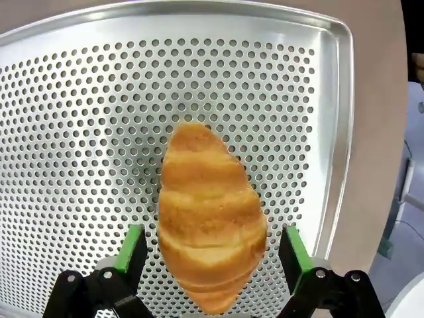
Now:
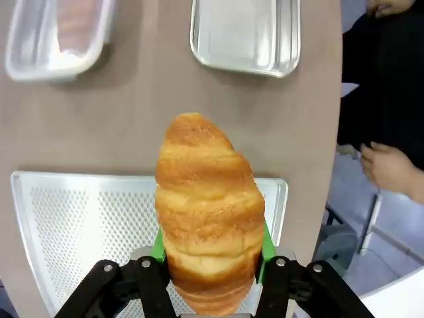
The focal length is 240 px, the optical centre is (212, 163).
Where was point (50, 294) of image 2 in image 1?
out of view
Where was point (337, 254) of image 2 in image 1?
hidden
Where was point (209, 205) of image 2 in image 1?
moved
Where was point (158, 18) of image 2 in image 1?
out of view
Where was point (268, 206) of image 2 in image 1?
[322, 74]
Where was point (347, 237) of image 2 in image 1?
hidden
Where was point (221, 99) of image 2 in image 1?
out of view
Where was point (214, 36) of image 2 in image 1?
out of view
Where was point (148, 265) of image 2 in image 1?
on the gripper
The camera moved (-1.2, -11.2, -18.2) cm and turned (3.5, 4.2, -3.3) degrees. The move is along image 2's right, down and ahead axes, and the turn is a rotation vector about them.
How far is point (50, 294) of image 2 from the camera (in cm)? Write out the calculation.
Same point in image 1: out of view, so can't triangulate
Depth ≈ 31.5 cm
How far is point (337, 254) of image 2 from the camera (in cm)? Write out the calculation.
Same point in image 1: hidden, so can't triangulate
Depth ≈ 99.3 cm
